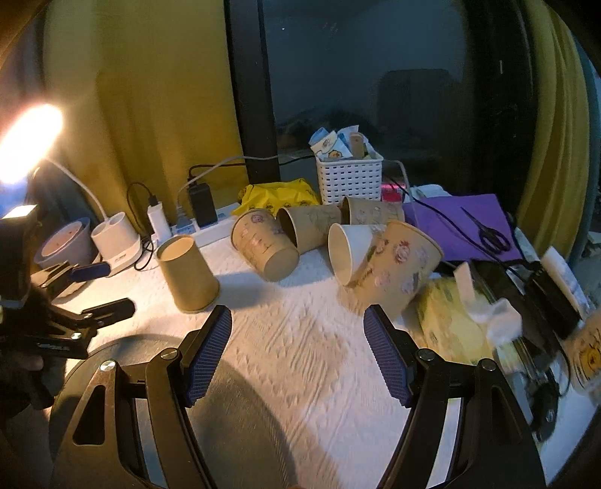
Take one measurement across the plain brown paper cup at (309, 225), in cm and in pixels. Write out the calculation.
Actual size ≈ 6.0 cm
Edge pixels: (308, 206), (311, 250)
Size in the image = sqrt((311 - 308)^2 + (250 - 206)^2) = 44 px
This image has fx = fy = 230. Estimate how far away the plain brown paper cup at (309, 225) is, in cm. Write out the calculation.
Distance from the camera = focal length * actual size / size in the image = 230 * 6.0 / 44 = 31.4 cm
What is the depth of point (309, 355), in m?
0.208
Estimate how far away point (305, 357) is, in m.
0.207
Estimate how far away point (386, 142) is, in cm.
55.5
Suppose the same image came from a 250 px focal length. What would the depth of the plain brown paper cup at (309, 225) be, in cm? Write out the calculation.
Distance from the camera = focal length * actual size / size in the image = 250 * 6.0 / 44 = 34.1 cm
